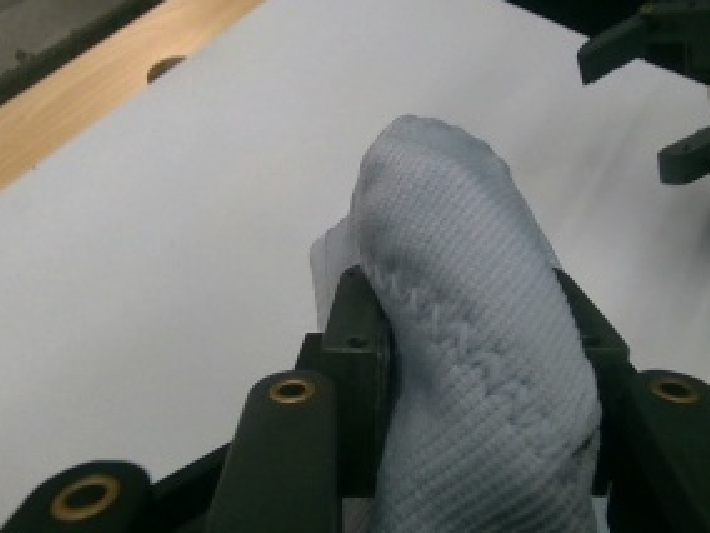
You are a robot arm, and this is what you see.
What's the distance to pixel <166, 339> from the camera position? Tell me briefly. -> Maybe 13 in.
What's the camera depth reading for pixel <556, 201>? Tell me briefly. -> It's 15 in away.
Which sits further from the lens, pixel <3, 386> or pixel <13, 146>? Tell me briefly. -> It would be pixel <13, 146>.
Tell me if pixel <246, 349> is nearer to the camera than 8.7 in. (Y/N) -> N.
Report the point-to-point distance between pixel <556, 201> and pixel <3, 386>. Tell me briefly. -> ~15 in
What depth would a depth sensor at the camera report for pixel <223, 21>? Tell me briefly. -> I'd estimate 21 in.
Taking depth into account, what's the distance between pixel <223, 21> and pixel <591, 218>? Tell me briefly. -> Somewhere around 15 in.
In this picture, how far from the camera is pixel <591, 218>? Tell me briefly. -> I'd estimate 15 in.
